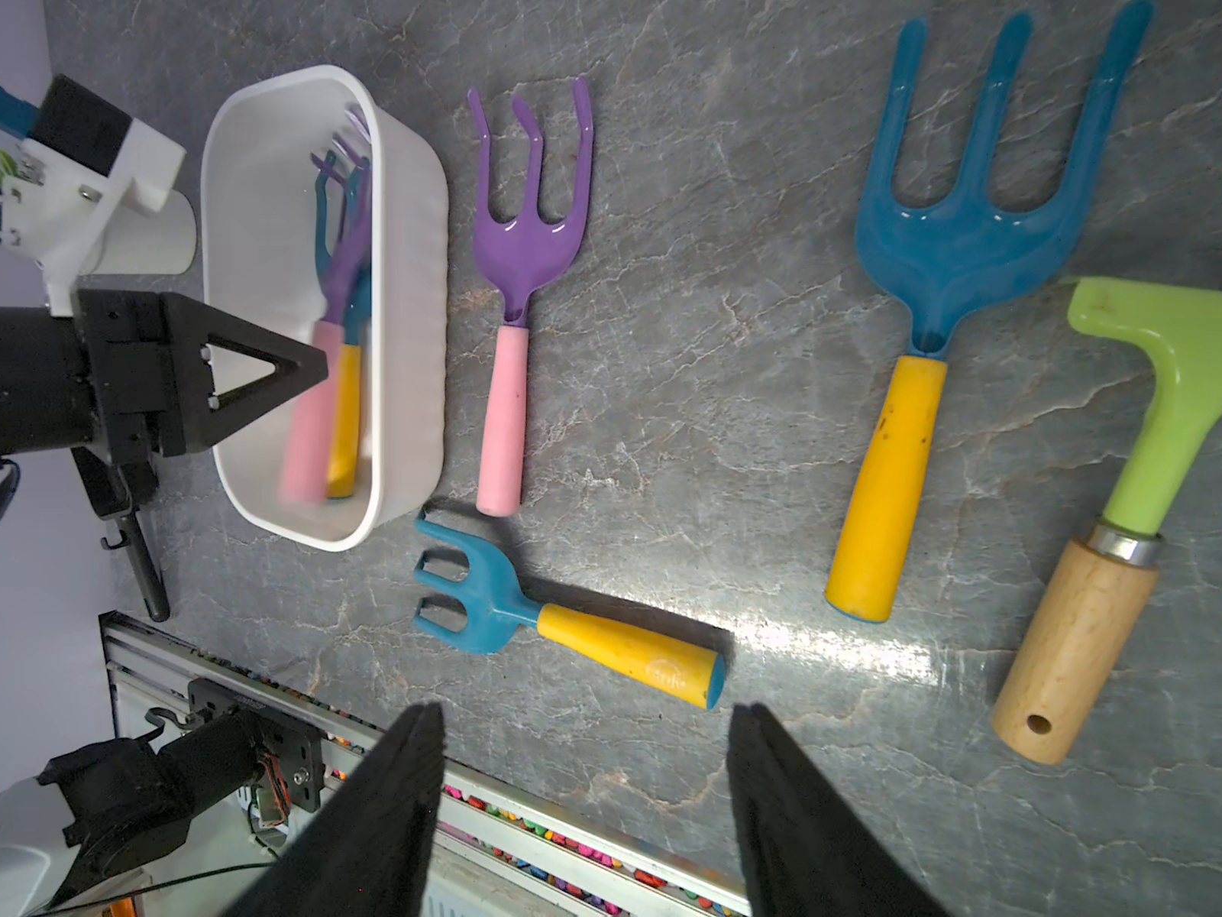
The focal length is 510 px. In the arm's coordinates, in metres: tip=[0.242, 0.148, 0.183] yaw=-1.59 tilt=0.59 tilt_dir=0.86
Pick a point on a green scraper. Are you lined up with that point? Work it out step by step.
Green scraper: at (1177, 371)
Spot straight below the gripper: (750, 522)
Gap right in the picture ≈ 0.128 m
Gap up in the picture ≈ 0.065 m
Picture right, in the arm's axes = (cos(yaw), sin(yaw)) = (cos(-1.59), sin(-1.59)) = (-0.019, -1.000)
Picture up, in the arm's axes = (-sin(yaw), cos(yaw)) = (1.000, -0.019)
Move = gap right × picture right + gap up × picture up = 0.128 × (-0.019, -1.000) + 0.065 × (1.000, -0.019) = (0.063, -0.129) m
New position = tip + move = (0.242, 0.148) + (0.063, -0.129) = (0.305, 0.019) m
Length of the move = √(0.063² + (-0.129)²) = 0.144 m
Lined up (within 0.02 m)? 0.144 ≥ 0.02, so no
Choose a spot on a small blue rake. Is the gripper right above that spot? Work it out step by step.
Small blue rake: at (626, 649)
Spot straight below the gripper: (750, 522)
Gap right in the picture ≈ -0.057 m
Gap up in the picture ≈ -0.065 m
Picture right, in the arm's axes = (cos(yaw), sin(yaw)) = (cos(-1.59), sin(-1.59)) = (-0.019, -1.000)
Picture up, in the arm's axes = (-sin(yaw), cos(yaw)) = (1.000, -0.019)
Move = gap right × picture right + gap up × picture up = -0.057 × (-0.019, -1.000) + (-0.065) × (1.000, -0.019) = (-0.064, 0.058) m
New position = tip + move = (0.242, 0.148) + (-0.064, 0.058) = (0.178, 0.206) m
Length of the move = √((-0.064)² + 0.058²) = 0.086 m
Lined up (within 0.02 m)? 0.086 ≥ 0.02, so no
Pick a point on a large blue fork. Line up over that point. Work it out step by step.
Large blue fork: at (953, 237)
Spot straight below the gripper: (750, 522)
Gap right in the picture ≈ 0.073 m
Gap up in the picture ≈ 0.114 m
Picture right, in the arm's axes = (cos(yaw), sin(yaw)) = (cos(-1.59), sin(-1.59)) = (-0.019, -1.000)
Picture up, in the arm's axes = (-sin(yaw), cos(yaw)) = (1.000, -0.019)
Move = gap right × picture right + gap up × picture up = 0.073 × (-0.019, -1.000) + 0.114 × (1.000, -0.019) = (0.113, -0.075) m
New position = tip + move = (0.242, 0.148) + (0.113, -0.075) = (0.355, 0.073) m
Length of the move = √(0.113² + (-0.075)²) = 0.136 m
Lined up before moving (within 0.02 m)? 0.136 ≥ 0.02, so no
